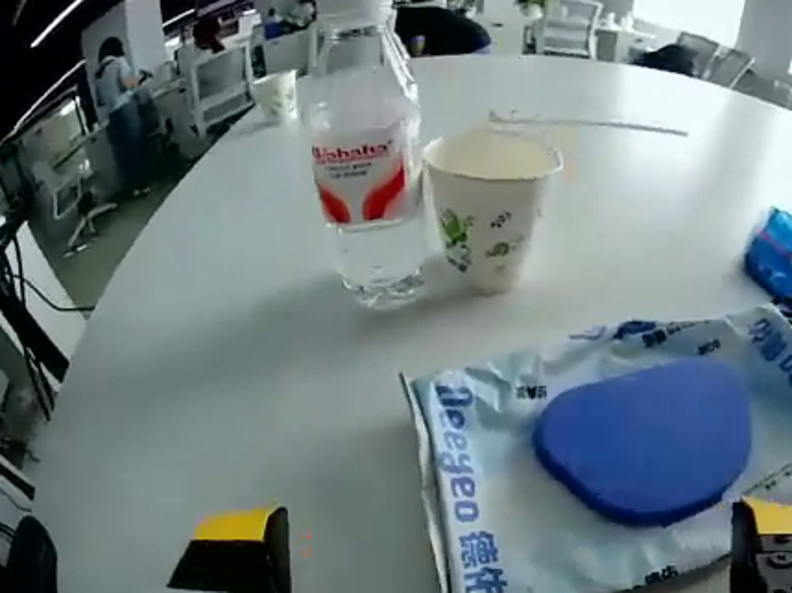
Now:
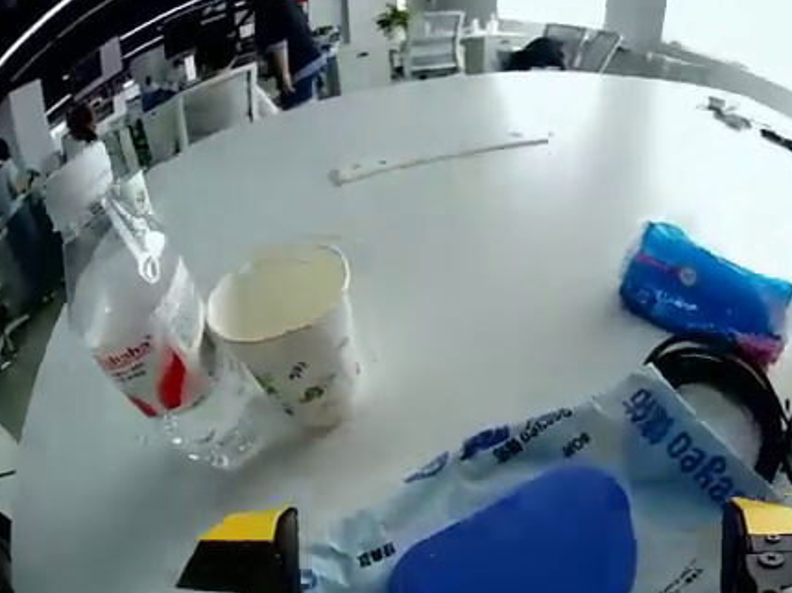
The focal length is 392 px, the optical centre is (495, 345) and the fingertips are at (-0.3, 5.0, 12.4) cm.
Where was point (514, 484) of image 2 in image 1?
[656, 364]
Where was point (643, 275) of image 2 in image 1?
[763, 251]
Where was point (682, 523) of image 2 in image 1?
[787, 426]
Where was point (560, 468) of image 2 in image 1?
[695, 360]
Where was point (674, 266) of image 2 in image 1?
[789, 251]
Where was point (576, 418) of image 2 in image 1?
[712, 327]
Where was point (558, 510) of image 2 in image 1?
[689, 392]
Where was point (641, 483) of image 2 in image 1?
[758, 387]
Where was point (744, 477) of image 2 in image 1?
out of view
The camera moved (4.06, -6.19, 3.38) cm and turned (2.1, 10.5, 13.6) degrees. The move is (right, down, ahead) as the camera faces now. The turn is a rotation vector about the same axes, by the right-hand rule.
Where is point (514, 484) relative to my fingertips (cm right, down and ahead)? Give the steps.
In image 1: (656, 364)
Lens distortion: small
Without the rotation = (656, 364) rotated by (-2.1, -10.5, -13.6) degrees = (579, 349)
Shift in y = 349 - 484 = -135 px
Pixels from centre = 349 - 345 = 4 px
Depth = (focal length × move down - pixels from centre × move ahead) / shift = (392 × (-6.19) - 4 × 3.38) / (-135) = (-2426.48 - 13.52) / (-135) = -2440 / (-135) = 18.1 cm
Right of the camera ≈ 0.9 cm
Down from the camera ≈ 6.7 cm
Offset = (right, down, depth) - fingertips = (0.9, 6.7, 18.1) - (-0.3, 5.0, 12.4) = (1.2, 1.7, 5.7) cm
Between the fingers? no
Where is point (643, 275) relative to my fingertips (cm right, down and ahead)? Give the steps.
In image 1: (763, 251)
Lens distortion: too large to triangulate
Depth ≈ 26.6 cm
Right of the camera ≈ 10.7 cm
Down from the camera ≈ -5.0 cm
Offset = (right, down, depth) - fingertips = (10.7, -5.0, 26.6) - (-0.3, 5.0, 12.4) = (11.0, -10.0, 14.2) cm
Between the fingers? no
